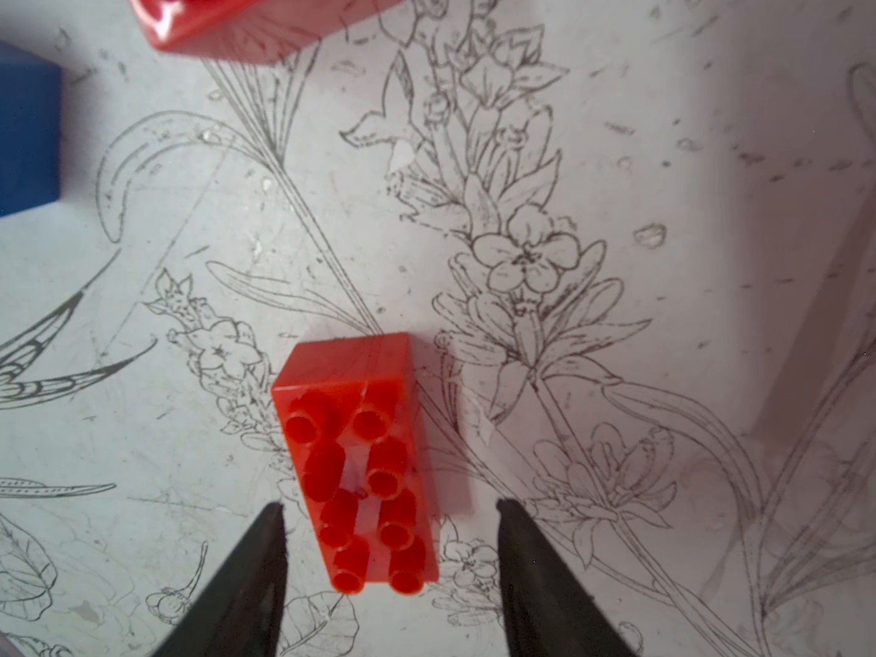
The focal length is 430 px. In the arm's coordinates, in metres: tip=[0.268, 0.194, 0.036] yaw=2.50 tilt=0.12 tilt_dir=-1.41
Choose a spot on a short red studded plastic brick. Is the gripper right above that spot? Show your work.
Short red studded plastic brick: at (344, 386)
Where the gripper would land: (395, 501)
Error right in the picture ≈ -0.012 m
Error up in the picture ≈ 0.026 m
Picture right, in the arm's axes = (cos(yaw), sin(yaw)) = (cos(2.50), sin(2.50)) = (-0.801, 0.598)
Picture up, in the arm's axes = (-sin(yaw), cos(yaw)) = (-0.598, -0.801)
Move = error right × picture right + error up × picture up = -0.012 × (-0.801, 0.598) + 0.026 × (-0.598, -0.801) = (-0.006, -0.028) m
New position = tip + move = (0.268, 0.194) + (-0.006, -0.028) = (0.262, 0.166) m
Length of the move = √((-0.006)² + (-0.028)²) = 0.029 m
Lined up (within 0.02 m)? 0.029 ≥ 0.02, so no
